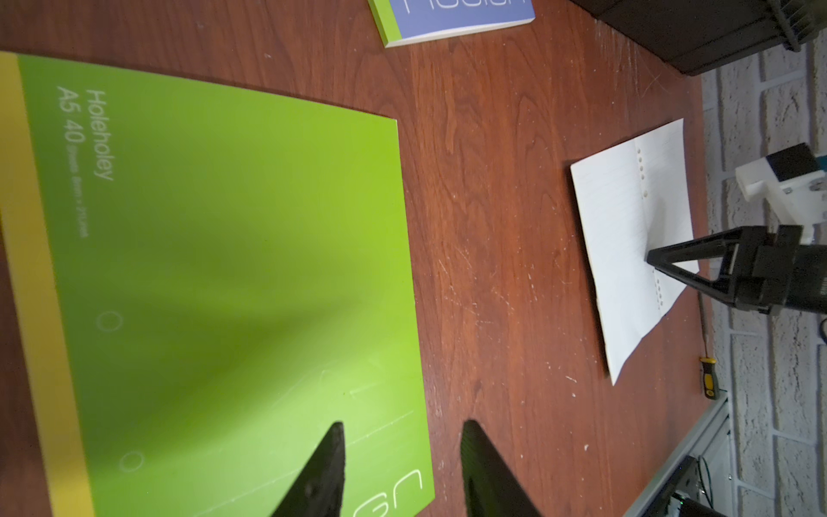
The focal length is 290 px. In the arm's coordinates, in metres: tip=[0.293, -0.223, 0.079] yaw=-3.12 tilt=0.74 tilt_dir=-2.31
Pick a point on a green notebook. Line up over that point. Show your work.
Green notebook: pixel (224, 268)
Where the gripper would land: (341, 373)
Gap right in the image ≈ -0.052 m
Gap up in the image ≈ 0.050 m
Image right, in the arm's axes = (cos(yaw), sin(yaw)) = (cos(-3.12), sin(-3.12)) = (-1.000, -0.022)
Image up, in the arm's axes = (-sin(yaw), cos(yaw)) = (0.022, -1.000)
Move = gap right * image right + gap up * image up = -0.052 * (-1.000, -0.022) + 0.050 * (0.022, -1.000) = (0.053, -0.049) m
New position = tip + move = (0.293, -0.223) + (0.053, -0.049) = (0.346, -0.272) m
Distance to move = sqrt(0.053^2 + (-0.049)^2) = 0.072 m
Lined up to begin with (within 0.02 m)? 0.072 >= 0.02, so no
